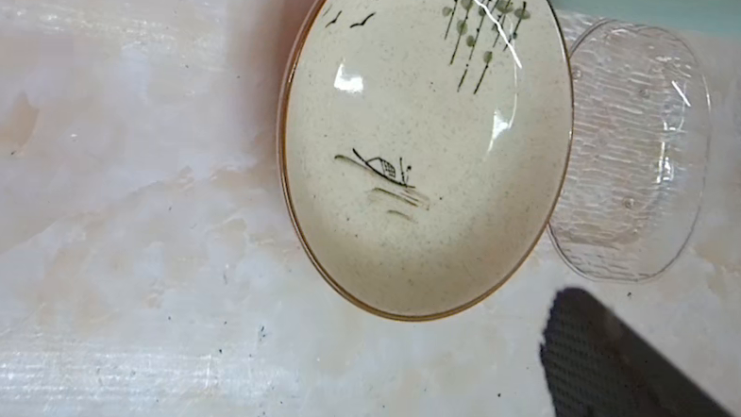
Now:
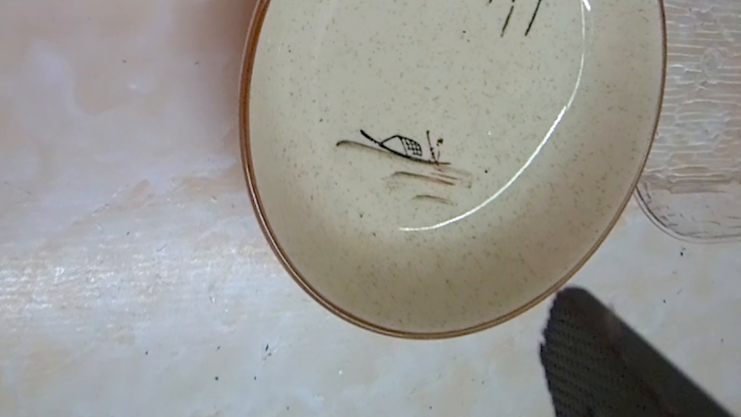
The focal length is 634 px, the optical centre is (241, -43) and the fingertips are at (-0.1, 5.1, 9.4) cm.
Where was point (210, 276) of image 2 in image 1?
[227, 256]
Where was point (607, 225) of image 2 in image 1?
[528, 247]
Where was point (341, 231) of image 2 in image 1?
[333, 228]
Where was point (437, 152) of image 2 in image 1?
[406, 176]
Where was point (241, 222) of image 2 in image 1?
[255, 213]
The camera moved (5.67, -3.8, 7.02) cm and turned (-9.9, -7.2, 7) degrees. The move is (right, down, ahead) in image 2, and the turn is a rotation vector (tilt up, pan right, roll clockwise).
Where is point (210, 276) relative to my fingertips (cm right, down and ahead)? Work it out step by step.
In image 1: (227, 256)
Lens distortion: small
Without the rotation = (227, 256) rotated by (9.9, 7.2, -7) degrees = (334, 128)
Parallax in y = 128 - 276 = -148 px
Pixels from centre = 128 - (-43) = 171 px
Depth = (focal length * move down - pixels from centre * move ahead) / parallax = (634 * (-3.8) - 171 * 7.02) / (-148) = (-2409.2 - 1200.42) / (-148) = -3609.62 / (-148) = 24.4 cm
Right of the camera ≈ -1.2 cm
Down from the camera ≈ 11.5 cm
From the fingertips = (right, down, depth) - fingertips = (-1.2, 11.5, 24.4) - (-0.1, 5.1, 9.4) = (-1.1, 6.4, 15.0) cm
Is that point where the fingertips would close? no
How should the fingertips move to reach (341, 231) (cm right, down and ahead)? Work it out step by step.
In image 1: (333, 228)
Lens distortion: small
Without the rotation = (333, 228) rotated by (9.9, 7.2, -7) degrees = (434, 95)
Parallax in y = 95 - 231 = -136 px
Pixels from centre = 95 - (-43) = 138 px
Depth = (focal length * move down - pixels from centre * move ahead) / parallax = (634 * (-3.8) - 138 * 7.02) / (-136) = (-2409.2 - 968.76) / (-136) = -3377.96 / (-136) = 24.8 cm
Right of the camera ≈ 3.9 cm
Down from the camera ≈ 10.1 cm
From the fingertips = (right, down, depth) - fingertips = (3.9, 10.1, 24.8) - (-0.1, 5.1, 9.4) = (4.0, 5.0, 15.4) cm
Is that point where the fingertips would close? no
